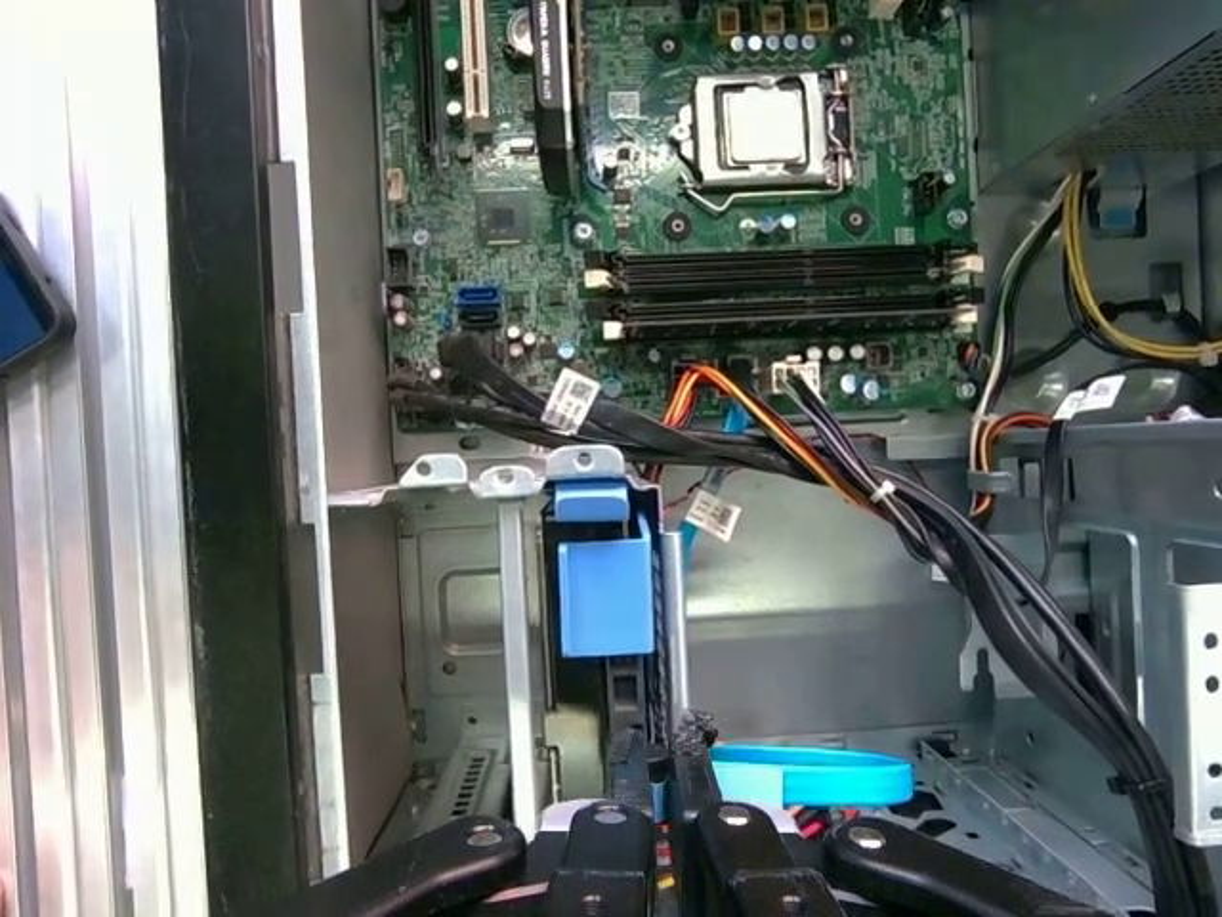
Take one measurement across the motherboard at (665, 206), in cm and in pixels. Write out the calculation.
Actual size ≈ 24.6 cm
Edges: (384, 206), (970, 206)
Size in the image = 970 - 384 = 586 px
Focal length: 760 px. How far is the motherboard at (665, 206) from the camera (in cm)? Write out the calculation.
Distance = focal length · actual size / size in the image = 760 · 24.6 / 586 = 31.9 cm
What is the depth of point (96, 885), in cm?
32.5
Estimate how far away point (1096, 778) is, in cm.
26.1
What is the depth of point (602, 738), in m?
0.178
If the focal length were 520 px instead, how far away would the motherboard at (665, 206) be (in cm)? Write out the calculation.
Distance = focal length · actual size / size in the image = 520 · 24.6 / 586 = 21.8 cm
